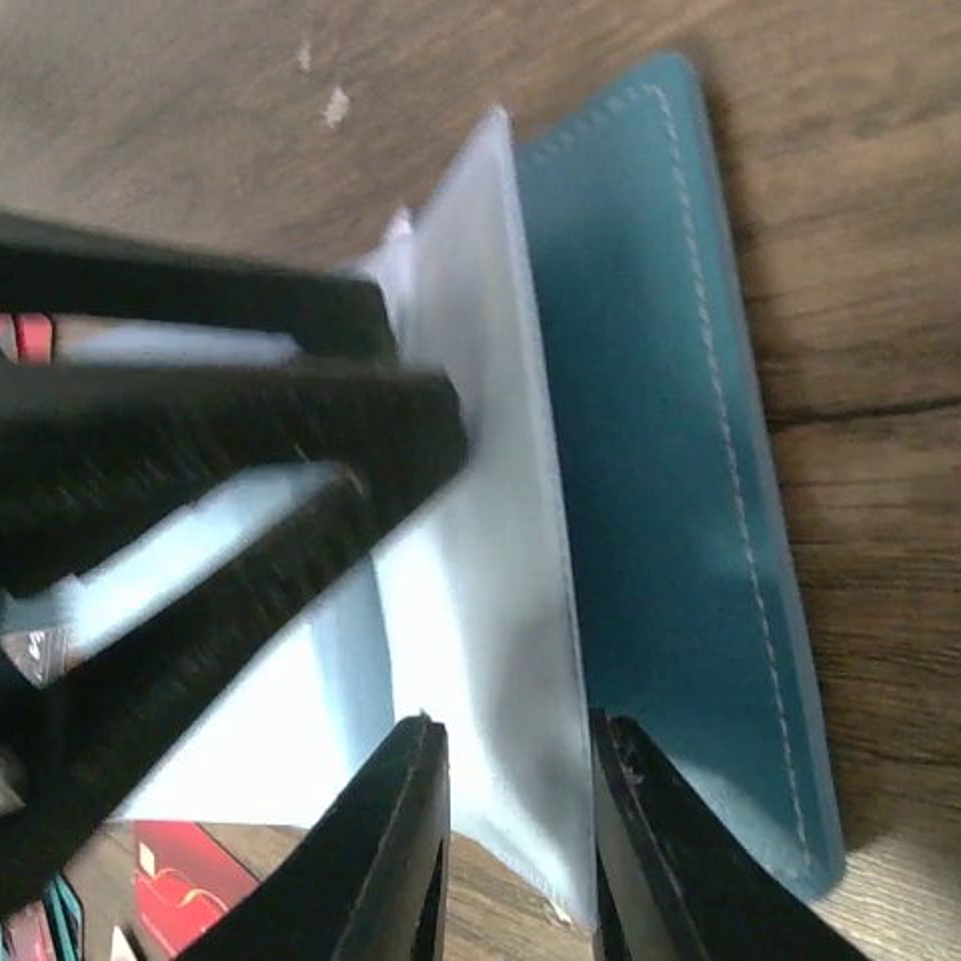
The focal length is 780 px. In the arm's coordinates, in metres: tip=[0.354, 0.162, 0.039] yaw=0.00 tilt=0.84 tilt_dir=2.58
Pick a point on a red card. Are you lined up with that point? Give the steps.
Red card: pixel (189, 881)
Where the gripper would land if lowered vertically: (615, 721)
Offset right in the image ≈ -0.157 m
Offset up in the image ≈ -0.086 m
Image right, in the arm's axes = (cos(yaw), sin(yaw)) = (cos(0.00), sin(0.00)) = (1.000, 0.000)
Image up, in the arm's axes = (-sin(yaw), cos(yaw)) = (0.000, 1.000)
Move = offset right × image right + offset up × image up = -0.157 × (1.000, 0.000) + (-0.086) × (0.000, 1.000) = (-0.157, -0.086) m
Target = tip + move = (0.354, 0.162) + (-0.157, -0.086) = (0.197, 0.076) m
Length of the move = √((-0.157)² + (-0.086)²) = 0.179 m
Lined up (within 0.02 m)? 0.179 ≥ 0.02, so no
